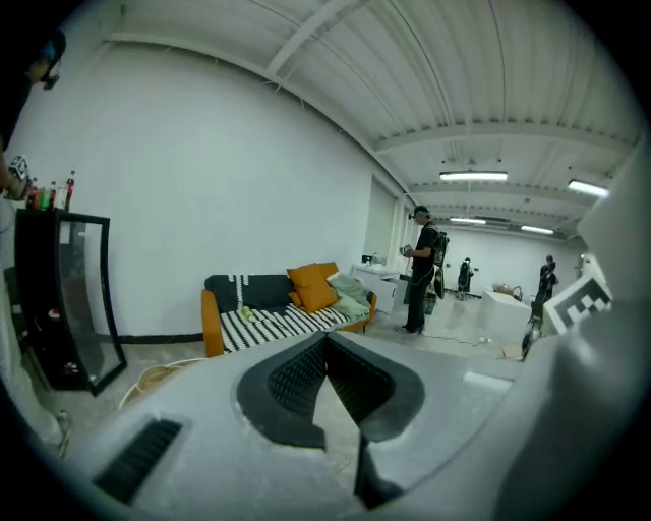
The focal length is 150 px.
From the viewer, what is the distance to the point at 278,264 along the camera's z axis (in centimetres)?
155.2

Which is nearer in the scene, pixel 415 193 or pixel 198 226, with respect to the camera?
pixel 198 226

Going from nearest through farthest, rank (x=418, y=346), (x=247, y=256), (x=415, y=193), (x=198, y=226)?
(x=198, y=226)
(x=247, y=256)
(x=418, y=346)
(x=415, y=193)

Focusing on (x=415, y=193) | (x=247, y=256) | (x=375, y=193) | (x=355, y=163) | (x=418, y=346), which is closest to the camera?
(x=247, y=256)

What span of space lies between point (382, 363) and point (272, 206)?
1565mm

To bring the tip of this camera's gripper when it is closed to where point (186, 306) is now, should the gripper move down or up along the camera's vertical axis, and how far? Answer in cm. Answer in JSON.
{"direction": "down", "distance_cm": 36.0}

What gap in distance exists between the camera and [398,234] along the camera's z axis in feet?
11.762

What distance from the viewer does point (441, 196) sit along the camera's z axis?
10.848 feet

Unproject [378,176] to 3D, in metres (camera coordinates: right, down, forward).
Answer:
(1.028, -1.563, 2.648)

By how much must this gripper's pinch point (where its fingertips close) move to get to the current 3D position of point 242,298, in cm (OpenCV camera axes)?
(-73.9, 30.8, 112.8)

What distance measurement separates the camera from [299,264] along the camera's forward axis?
1.729 m

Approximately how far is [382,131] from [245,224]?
2261 mm

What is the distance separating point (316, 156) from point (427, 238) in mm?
1687

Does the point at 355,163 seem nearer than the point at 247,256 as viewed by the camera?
No

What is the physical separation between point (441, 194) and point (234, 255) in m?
4.520

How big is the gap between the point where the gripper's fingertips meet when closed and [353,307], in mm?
1468

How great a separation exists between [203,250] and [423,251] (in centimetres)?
226.0

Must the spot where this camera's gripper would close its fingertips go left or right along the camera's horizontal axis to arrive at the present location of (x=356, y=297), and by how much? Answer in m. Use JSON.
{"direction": "right", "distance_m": 0.335}

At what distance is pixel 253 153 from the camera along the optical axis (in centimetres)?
119.1

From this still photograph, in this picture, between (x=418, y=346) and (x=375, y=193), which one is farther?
(x=375, y=193)

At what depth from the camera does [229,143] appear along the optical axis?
1029 mm

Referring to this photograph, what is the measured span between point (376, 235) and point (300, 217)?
73.56 inches

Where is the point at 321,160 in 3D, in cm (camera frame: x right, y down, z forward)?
(-4.1, -121.8, 171.9)

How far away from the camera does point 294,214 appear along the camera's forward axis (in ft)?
5.231

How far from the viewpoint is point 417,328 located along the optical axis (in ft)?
6.142

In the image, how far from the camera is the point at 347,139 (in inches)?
76.88

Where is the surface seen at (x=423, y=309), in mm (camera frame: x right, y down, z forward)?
(1346, 712, 1829)
